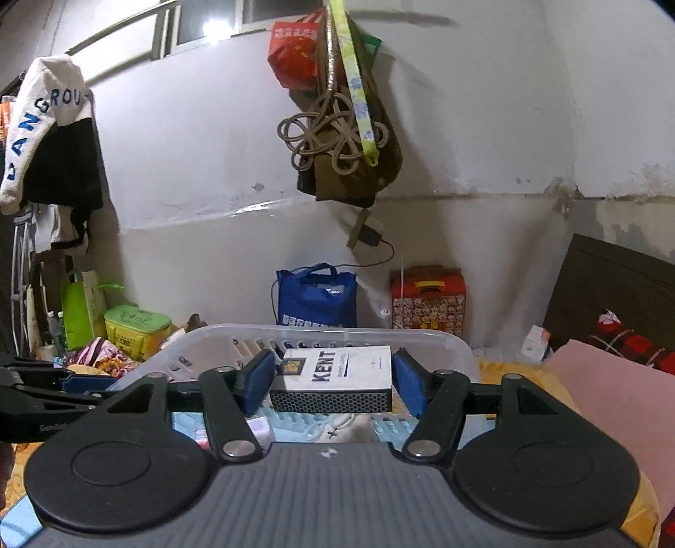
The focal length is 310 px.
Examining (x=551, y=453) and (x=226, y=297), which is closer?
(x=551, y=453)

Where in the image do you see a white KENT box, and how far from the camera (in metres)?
(338, 371), 0.121 metres

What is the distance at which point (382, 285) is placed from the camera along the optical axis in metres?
1.06

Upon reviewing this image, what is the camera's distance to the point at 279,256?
3.412 ft

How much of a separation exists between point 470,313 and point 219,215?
37.61 inches

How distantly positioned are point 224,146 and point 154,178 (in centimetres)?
30.5

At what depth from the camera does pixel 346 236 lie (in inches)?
40.03

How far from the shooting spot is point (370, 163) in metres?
0.71

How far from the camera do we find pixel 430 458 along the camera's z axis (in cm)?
5.4

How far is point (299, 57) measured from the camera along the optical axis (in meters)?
0.69

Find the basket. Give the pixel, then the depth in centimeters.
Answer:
(422,337), 26.6 centimeters

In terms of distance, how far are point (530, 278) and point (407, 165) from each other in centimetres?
62.6

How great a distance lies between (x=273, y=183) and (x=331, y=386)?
3.170 feet

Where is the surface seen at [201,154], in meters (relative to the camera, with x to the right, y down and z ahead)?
(-0.467, -0.460, 0.956)

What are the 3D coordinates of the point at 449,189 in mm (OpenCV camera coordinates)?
(376, -321, 963)

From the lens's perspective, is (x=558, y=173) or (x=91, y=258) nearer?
(x=558, y=173)

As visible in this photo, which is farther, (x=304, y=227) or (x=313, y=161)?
(x=304, y=227)

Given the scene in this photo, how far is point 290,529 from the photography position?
3.7 cm

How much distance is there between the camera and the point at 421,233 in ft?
3.30
